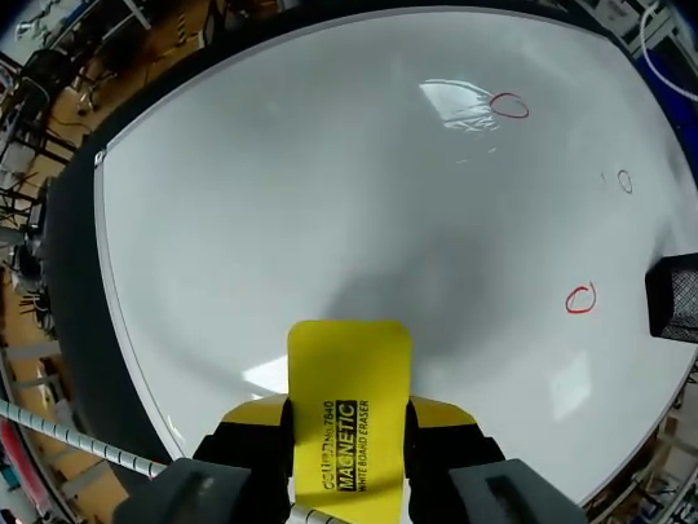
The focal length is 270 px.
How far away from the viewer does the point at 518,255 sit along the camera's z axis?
0.158 m

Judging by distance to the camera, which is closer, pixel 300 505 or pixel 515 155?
pixel 300 505

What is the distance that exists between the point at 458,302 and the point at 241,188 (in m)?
0.159

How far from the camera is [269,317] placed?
0.526 ft

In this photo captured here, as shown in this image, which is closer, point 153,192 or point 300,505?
point 300,505

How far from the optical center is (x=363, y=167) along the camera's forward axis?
16.8cm

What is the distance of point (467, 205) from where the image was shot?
16.3 cm

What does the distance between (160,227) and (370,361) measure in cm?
18.1

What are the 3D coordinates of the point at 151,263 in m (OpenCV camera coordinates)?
(-0.150, -0.002, 0.168)

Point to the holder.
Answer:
(685, 296)

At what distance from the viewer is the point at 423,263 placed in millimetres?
160

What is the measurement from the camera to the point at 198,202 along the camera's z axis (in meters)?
0.171

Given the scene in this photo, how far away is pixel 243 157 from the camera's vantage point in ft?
0.569

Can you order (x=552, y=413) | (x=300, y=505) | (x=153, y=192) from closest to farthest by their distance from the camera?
(x=300, y=505)
(x=552, y=413)
(x=153, y=192)

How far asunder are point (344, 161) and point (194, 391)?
0.626 ft

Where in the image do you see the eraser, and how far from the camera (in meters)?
(350, 365), 0.093 meters

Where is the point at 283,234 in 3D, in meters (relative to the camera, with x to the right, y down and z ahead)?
(-0.040, -0.017, 0.166)

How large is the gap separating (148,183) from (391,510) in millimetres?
271

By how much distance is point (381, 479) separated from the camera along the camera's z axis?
0.266 feet
